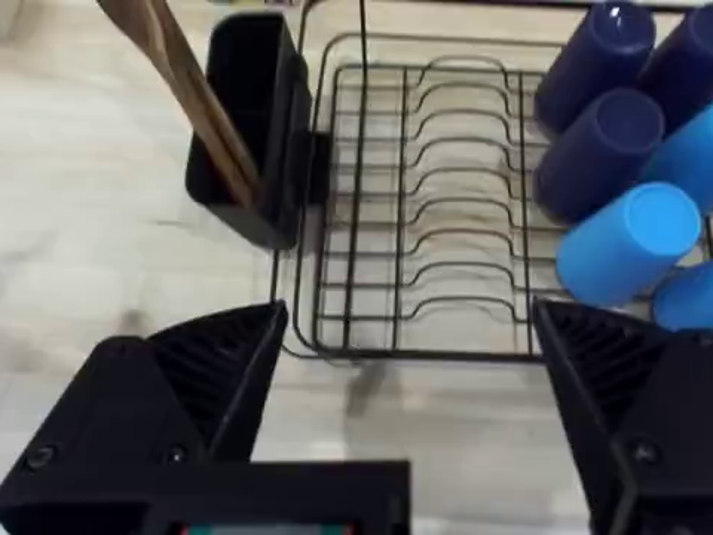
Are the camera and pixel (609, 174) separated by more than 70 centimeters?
No.
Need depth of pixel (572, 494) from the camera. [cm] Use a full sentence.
From the lens, pixel (572, 494) is about 40.9 centimeters away.
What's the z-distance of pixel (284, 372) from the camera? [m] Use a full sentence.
From where the picture was taken, pixel (284, 372) is about 0.448 meters away.
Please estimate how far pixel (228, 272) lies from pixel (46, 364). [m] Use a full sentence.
Between pixel (228, 272) and pixel (46, 364), the distance is 0.159 meters.
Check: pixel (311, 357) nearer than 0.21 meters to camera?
No.
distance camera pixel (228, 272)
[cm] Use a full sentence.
From where the picture was taken, pixel (228, 272) is about 47.5 centimeters away.
